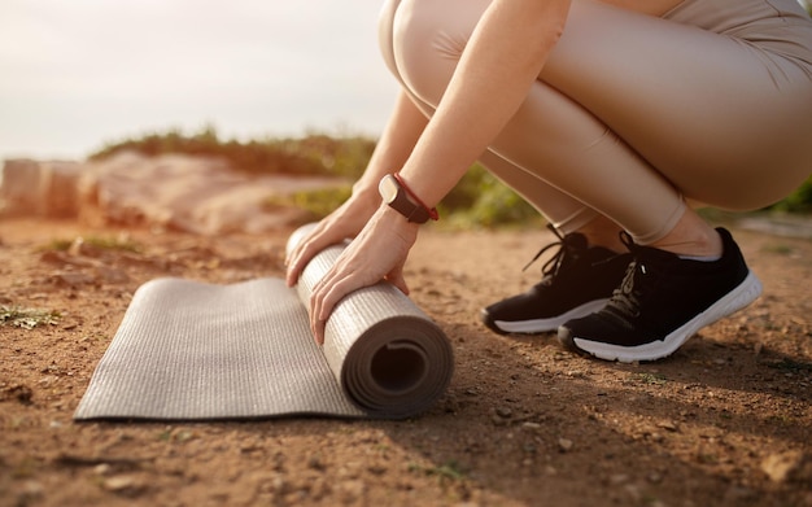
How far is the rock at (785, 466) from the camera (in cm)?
141.3
